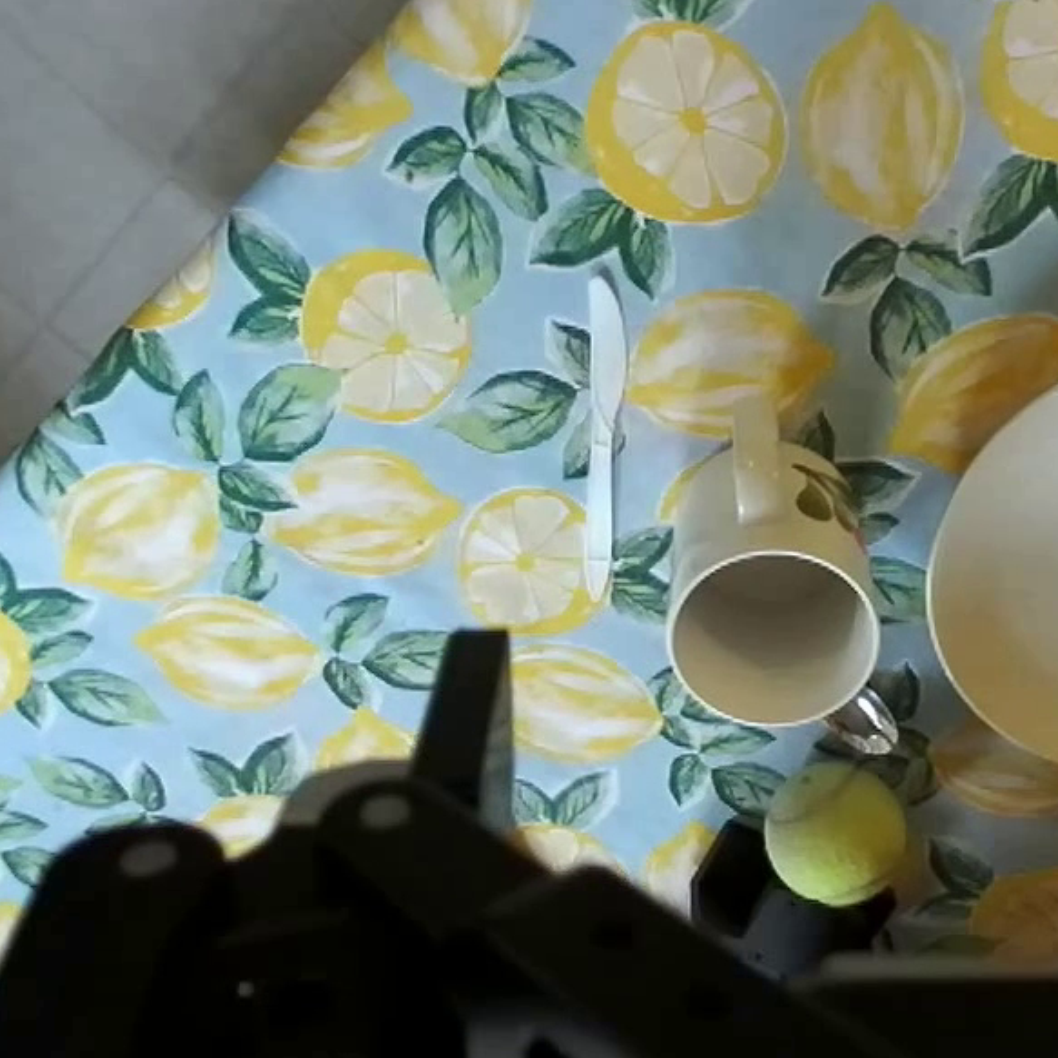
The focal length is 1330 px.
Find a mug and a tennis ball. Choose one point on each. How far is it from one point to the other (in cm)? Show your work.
Mug: at (773, 623), depth ≈ 58.0 cm
Tennis ball: at (830, 822), depth ≈ 61.1 cm
Gap across the image ≈ 9.9 cm
Depth gap = 61.1 - 58.0 = 3.1 cm
Total distance = √(gap across the image² + depth gap²) = √(9.9² + 3.1²) = 10.4 cm
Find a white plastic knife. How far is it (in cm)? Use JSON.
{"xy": [605, 320], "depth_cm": 55.5}
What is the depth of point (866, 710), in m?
0.62
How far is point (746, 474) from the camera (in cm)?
49.8
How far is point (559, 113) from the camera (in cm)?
51.7
